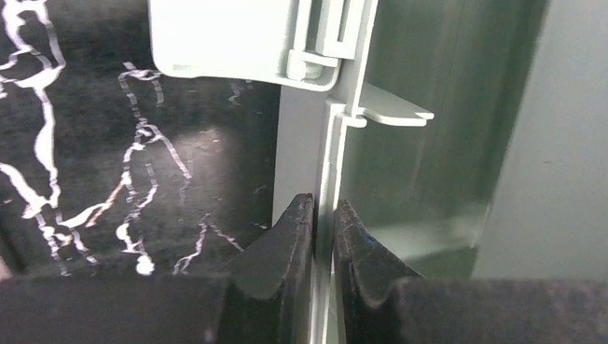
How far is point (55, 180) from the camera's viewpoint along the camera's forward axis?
21.1 cm

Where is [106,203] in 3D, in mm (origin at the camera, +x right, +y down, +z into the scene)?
(-106, 17, 223)

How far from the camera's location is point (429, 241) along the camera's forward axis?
0.289 meters

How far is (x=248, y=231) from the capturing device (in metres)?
0.260

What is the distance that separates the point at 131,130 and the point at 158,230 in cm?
6.1

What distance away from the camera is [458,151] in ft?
0.883

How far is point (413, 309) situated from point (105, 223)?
0.748 ft

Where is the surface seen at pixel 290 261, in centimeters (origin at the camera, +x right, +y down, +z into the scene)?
(-0.3, 1.9, 8.7)

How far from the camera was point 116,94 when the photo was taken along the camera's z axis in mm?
204

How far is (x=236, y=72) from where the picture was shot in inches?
4.59

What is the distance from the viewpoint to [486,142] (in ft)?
0.885

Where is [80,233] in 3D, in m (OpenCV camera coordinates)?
(-0.120, 0.033, 0.225)

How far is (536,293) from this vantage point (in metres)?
0.032

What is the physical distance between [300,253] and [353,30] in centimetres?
6.3

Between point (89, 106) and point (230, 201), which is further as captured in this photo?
point (230, 201)

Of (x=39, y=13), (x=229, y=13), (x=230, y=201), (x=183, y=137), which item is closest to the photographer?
(x=229, y=13)

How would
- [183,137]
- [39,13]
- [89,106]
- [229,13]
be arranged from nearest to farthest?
1. [229,13]
2. [39,13]
3. [89,106]
4. [183,137]

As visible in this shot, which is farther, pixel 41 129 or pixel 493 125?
pixel 493 125

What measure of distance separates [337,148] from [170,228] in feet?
0.503

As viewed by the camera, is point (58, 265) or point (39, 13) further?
point (58, 265)

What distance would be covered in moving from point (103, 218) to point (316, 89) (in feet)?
0.532

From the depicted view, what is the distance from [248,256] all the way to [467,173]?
0.740 ft

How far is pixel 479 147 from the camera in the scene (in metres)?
0.271
